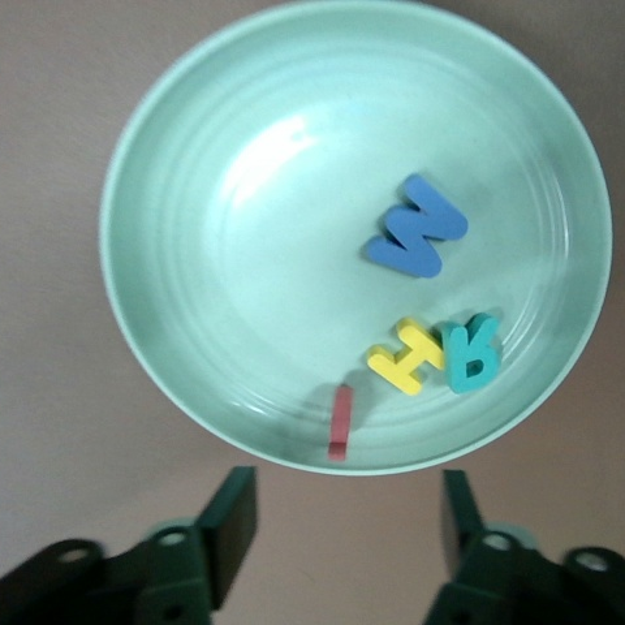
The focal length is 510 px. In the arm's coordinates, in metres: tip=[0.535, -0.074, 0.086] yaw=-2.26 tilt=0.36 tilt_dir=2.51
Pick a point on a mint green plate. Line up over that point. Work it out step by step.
Mint green plate: at (181, 158)
Spot straight below the gripper: (354, 366)
Gap right in the picture ≈ -0.062 m
Gap up in the picture ≈ 0.100 m
Picture right, in the arm's axes = (cos(yaw), sin(yaw)) = (cos(-2.26), sin(-2.26)) = (-0.636, -0.772)
Picture up, in the arm's axes = (-sin(yaw), cos(yaw)) = (0.772, -0.636)
Move = gap right × picture right + gap up × picture up = -0.062 × (-0.636, -0.772) + 0.100 × (0.772, -0.636) = (0.117, -0.016) m
Target = tip + move = (0.535, -0.074) + (0.117, -0.016) = (0.652, -0.090) m
Distance to move = √(0.117² + (-0.016)²) = 0.118 m
Lined up before moving (within 0.02 m)? 0.118 ≥ 0.02, so no
